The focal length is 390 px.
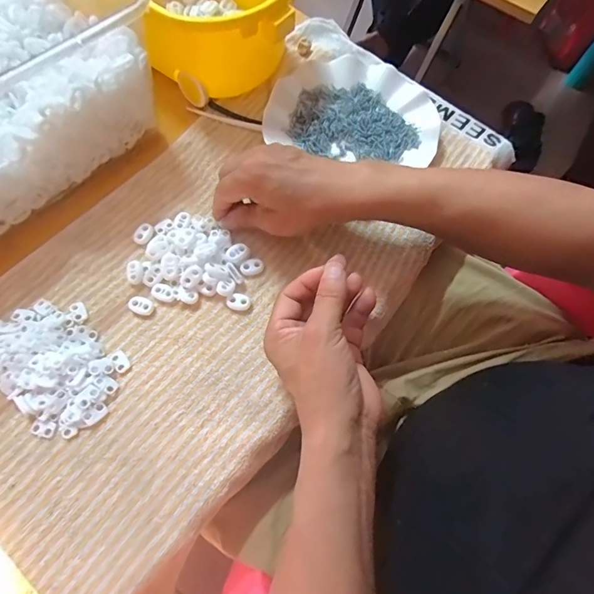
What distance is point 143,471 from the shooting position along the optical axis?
30.7 centimetres

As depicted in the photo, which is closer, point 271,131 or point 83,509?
point 83,509

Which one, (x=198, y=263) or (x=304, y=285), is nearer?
(x=304, y=285)

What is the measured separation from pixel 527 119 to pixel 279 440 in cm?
121.1

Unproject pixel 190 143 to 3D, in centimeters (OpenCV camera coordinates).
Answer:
(-11.5, -16.7, 42.6)

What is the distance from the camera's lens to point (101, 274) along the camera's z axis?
36.6cm

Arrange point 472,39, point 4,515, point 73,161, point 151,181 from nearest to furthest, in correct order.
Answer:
point 4,515 < point 73,161 < point 151,181 < point 472,39

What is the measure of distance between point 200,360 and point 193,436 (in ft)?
0.204

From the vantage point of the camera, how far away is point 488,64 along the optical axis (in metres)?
1.271

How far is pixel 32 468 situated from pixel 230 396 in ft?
0.526

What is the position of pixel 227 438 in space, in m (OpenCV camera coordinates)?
(-0.056, 0.114, 0.317)

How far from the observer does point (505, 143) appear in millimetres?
454

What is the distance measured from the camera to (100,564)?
284 mm

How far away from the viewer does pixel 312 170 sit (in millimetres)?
323

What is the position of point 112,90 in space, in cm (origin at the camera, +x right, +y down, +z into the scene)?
(-16.0, -17.9, 34.1)

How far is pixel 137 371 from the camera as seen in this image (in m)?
0.335

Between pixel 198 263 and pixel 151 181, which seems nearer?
pixel 198 263

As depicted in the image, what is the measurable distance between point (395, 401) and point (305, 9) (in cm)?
143.3

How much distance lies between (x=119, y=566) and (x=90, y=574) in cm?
2.0

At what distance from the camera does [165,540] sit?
290mm

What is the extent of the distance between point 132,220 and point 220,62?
18.2cm

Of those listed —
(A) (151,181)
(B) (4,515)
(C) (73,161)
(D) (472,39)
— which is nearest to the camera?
(B) (4,515)

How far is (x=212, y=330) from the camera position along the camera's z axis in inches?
13.85
